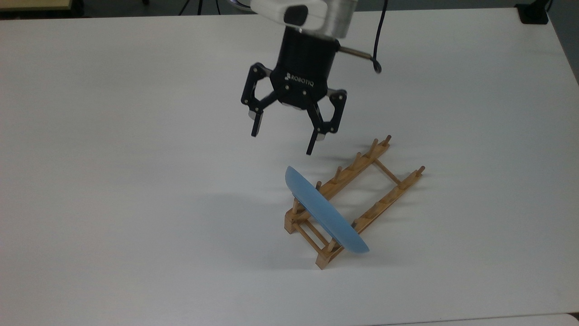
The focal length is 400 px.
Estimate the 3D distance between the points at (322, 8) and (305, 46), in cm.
5.1
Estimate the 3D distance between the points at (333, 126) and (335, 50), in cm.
10.4
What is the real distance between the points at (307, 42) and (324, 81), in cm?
6.5
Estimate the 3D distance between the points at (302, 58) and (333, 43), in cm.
4.6
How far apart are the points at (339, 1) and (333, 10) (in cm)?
1.2
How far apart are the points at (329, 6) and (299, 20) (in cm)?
4.2
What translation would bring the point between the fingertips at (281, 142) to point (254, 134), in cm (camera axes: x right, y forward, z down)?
-4.0, -0.6, -1.3
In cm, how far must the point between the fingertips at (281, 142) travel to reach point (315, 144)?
5.2
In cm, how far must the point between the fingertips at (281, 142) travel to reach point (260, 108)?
6.2
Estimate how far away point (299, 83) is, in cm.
55.8
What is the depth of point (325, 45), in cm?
51.5
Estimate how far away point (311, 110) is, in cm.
56.4
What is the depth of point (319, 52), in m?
0.517
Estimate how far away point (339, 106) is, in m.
0.559
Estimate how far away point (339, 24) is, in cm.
50.3
